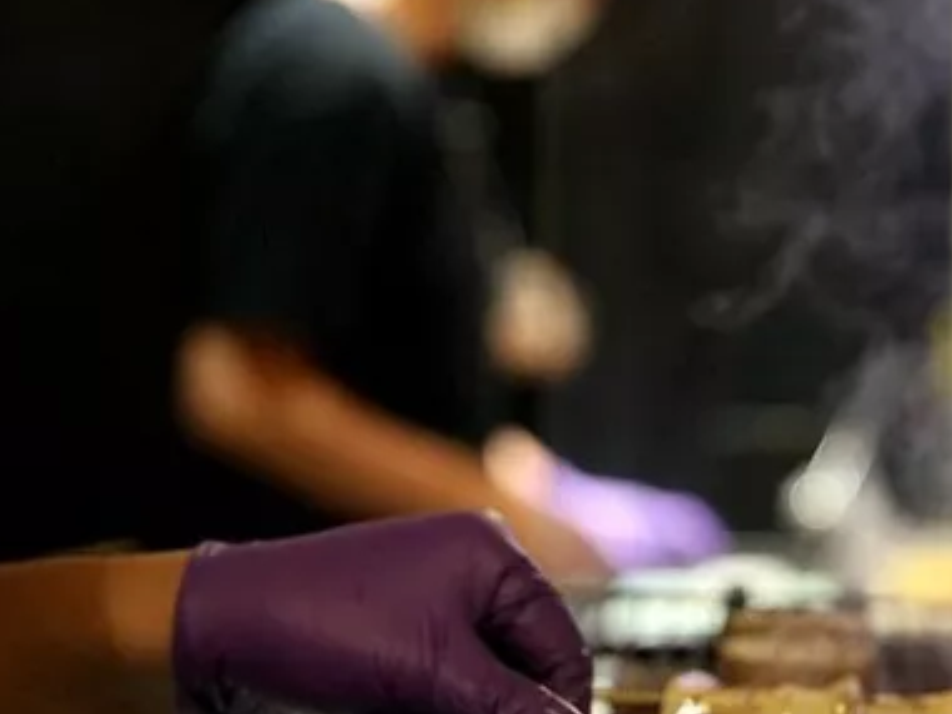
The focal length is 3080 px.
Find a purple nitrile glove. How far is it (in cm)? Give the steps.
Position in the image: (394, 650)
Opposite edges: (179, 600), (589, 690)
Size in the image = sqrt((589 - 179)^2 + (690 - 600)^2) = 420 px
Actual size ≈ 13.9 cm
Depth = focal length * actual size / size in the image = 3080 * 13.9 / 420 = 101.9 cm
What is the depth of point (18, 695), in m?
1.03
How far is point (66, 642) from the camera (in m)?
1.03
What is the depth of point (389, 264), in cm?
154.5
